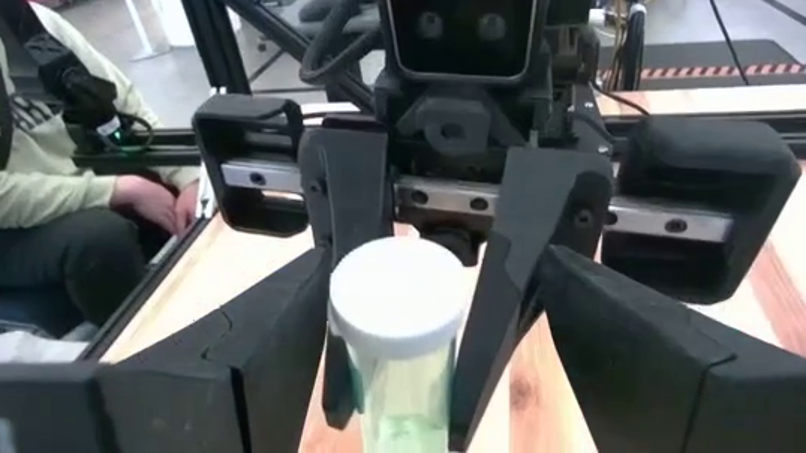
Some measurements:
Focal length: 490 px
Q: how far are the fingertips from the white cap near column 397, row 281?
~19 millimeters
